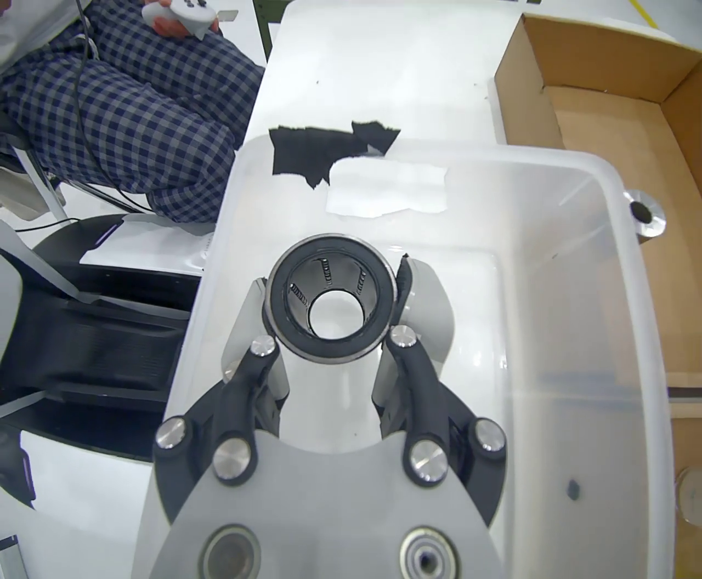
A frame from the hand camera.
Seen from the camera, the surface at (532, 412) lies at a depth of 156 millimeters.
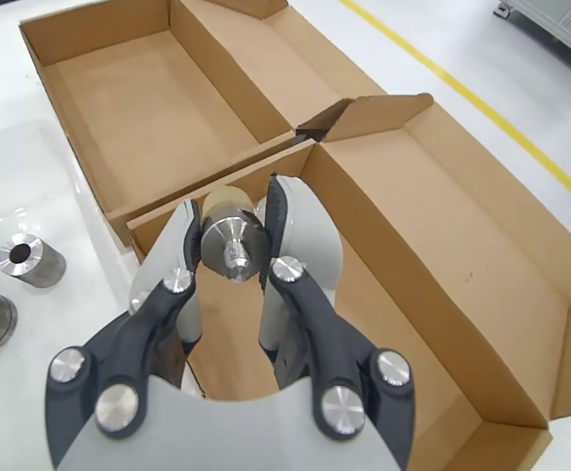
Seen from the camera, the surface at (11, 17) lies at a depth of 375 millimeters.
